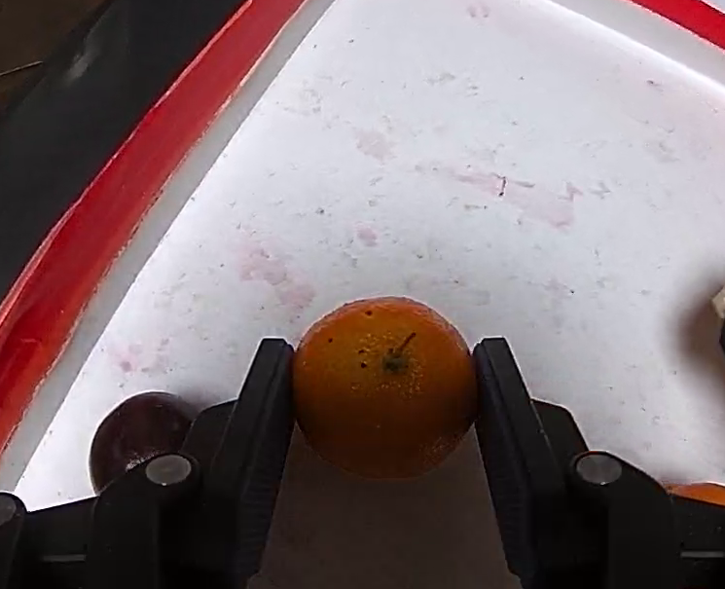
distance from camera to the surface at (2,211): 14.5 centimeters.
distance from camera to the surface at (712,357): 15.7 centimeters.
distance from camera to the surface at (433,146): 17.1 centimeters.
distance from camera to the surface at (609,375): 15.0 centimeters.
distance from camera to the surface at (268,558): 12.2 centimeters.
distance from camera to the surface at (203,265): 14.7 centimeters.
